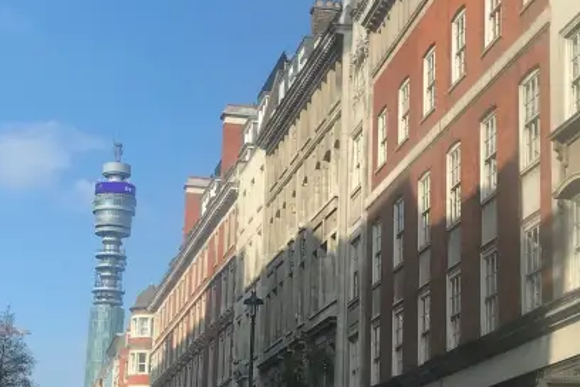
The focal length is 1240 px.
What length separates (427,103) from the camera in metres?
33.3

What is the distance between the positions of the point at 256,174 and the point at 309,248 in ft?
45.0

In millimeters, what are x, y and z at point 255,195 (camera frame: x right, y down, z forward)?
(-1667, 105, 59364)

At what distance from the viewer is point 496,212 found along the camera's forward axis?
26956 mm

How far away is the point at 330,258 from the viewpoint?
42430 mm

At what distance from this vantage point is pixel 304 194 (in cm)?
4817

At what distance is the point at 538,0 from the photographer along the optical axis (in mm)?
25994

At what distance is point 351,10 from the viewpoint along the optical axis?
42.5 meters

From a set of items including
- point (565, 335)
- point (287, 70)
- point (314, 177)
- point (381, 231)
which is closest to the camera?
point (565, 335)

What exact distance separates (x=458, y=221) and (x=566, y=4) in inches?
273

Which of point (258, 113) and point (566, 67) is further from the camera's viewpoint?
point (258, 113)

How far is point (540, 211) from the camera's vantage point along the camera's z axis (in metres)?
24.5

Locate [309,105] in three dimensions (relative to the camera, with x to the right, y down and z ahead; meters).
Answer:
(0.76, -3.45, 48.97)

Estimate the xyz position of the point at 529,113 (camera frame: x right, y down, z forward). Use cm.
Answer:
(500, -167, 2594)

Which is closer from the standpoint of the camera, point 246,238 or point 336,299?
point 336,299

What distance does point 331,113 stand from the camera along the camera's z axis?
44.2 meters

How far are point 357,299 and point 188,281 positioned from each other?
1591 inches

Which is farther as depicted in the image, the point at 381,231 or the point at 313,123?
the point at 313,123

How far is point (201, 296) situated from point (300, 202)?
2382cm

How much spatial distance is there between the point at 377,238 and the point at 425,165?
5.09 m

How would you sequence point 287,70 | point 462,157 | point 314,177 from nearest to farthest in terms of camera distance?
point 462,157 < point 314,177 < point 287,70

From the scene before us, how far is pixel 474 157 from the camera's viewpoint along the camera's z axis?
28.8 m

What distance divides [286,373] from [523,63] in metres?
19.5
